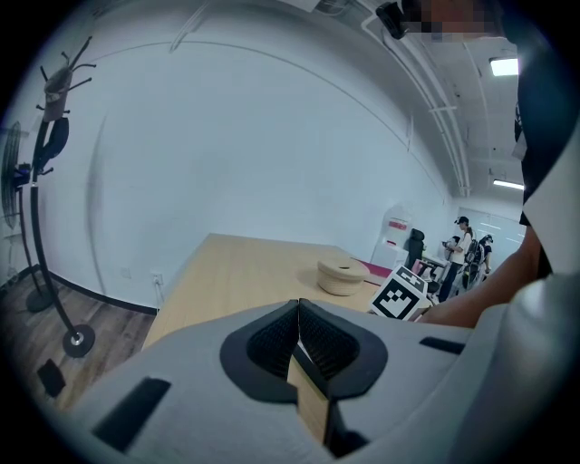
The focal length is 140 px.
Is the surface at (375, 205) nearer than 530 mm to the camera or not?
no
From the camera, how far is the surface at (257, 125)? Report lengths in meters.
Maybe 0.729 m.
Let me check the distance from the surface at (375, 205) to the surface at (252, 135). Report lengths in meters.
Best guess: 1.269 m.
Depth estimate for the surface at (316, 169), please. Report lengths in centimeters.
About 95.0 cm.
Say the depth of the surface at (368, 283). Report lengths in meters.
About 0.570 m from the camera.
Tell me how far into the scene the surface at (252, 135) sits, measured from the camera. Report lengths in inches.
I'd say 29.0 in.
